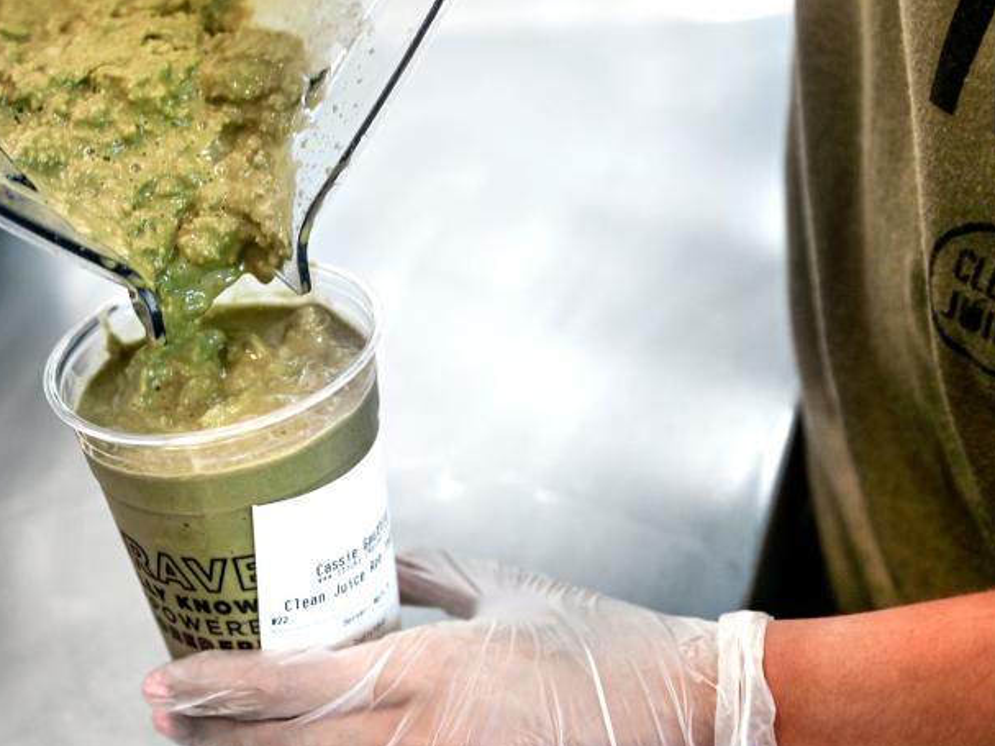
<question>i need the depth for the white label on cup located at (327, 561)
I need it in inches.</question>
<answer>Maybe 22.3in.</answer>
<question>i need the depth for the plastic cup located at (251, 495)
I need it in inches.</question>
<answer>Maybe 21.6in.</answer>
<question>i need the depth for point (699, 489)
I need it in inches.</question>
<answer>Maybe 28.7in.</answer>
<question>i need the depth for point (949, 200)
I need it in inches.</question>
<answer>Maybe 22.5in.</answer>
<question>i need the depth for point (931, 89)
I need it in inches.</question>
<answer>Maybe 22.4in.</answer>
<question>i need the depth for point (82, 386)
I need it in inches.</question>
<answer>Maybe 23.9in.</answer>
